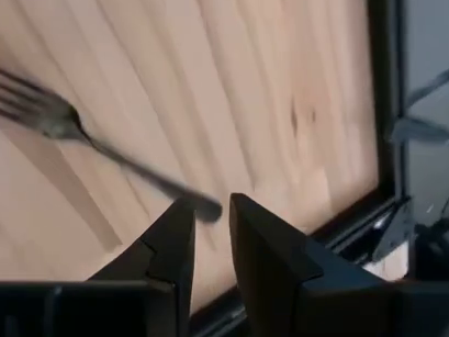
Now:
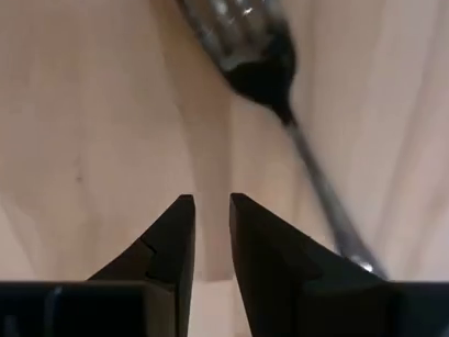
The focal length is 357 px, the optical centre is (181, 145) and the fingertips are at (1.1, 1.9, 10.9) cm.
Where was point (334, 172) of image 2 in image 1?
[137, 155]
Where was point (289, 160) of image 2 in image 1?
[108, 163]
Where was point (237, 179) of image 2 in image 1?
[88, 187]
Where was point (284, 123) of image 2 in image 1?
[92, 146]
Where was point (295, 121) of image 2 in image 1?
[96, 142]
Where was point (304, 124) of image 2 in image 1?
[103, 141]
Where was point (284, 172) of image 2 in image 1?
[110, 171]
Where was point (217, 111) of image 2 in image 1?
[54, 156]
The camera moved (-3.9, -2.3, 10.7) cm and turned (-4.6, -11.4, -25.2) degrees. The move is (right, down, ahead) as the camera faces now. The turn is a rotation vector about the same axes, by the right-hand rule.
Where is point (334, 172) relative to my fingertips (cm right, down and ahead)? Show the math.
Same point in image 1: (137, 155)
Lens distortion: small
Corrected for the turn = (137, 155) rotated by (4.6, 11.4, 25.2) degrees = (212, 123)
Parallax in x = 212 - 334 = -122 px
Pixels from centre = 212 - 181 = 31 px
Depth = (focal length * move right - pixels from centre * move ahead) / parallax = (357 * (-3.9) - 31 * 10.7) / (-122) = (-1392.3 - 331.7) / (-122) = -1724 / (-122) = 14.1 cm
Right of the camera = (x - centre x) * depth / focal length = (334 - 181) * 14.1 / 357 = 6.0 cm
Down from the camera = (y - centre y) * depth / focal length = (172 - 145) * 14.1 / 357 = 1.1 cm
Offset = (right, down, depth) - fingertips = (6.0, 1.1, 14.1) - (1.1, 1.9, 10.9) = (4.9, -0.8, 3.2) cm
Between the fingers? no
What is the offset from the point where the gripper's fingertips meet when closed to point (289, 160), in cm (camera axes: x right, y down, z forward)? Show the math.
Same point in image 1: (108, 163)
Lens distortion: small
Corrected for the turn = (108, 163) rotated by (4.6, 11.4, 25.2) degrees = (183, 118)
Parallax in x = 183 - 289 = -106 px
Pixels from centre = 183 - 181 = 2 px
Depth = (focal length * move right - pixels from centre * move ahead) / parallax = (357 * (-3.9) - 2 * 10.7) / (-106) = (-1392.3 - 21.4) / (-106) = -1413.7 / (-106) = 13.3 cm
Right of the camera = (x - centre x) * depth / focal length = (289 - 181) * 13.3 / 357 = 4.0 cm
Down from the camera = (y - centre y) * depth / focal length = (160 - 145) * 13.3 / 357 = 0.6 cm
Offset = (right, down, depth) - fingertips = (4.0, 0.6, 13.3) - (1.1, 1.9, 10.9) = (2.9, -1.3, 2.4) cm
Between the fingers? no
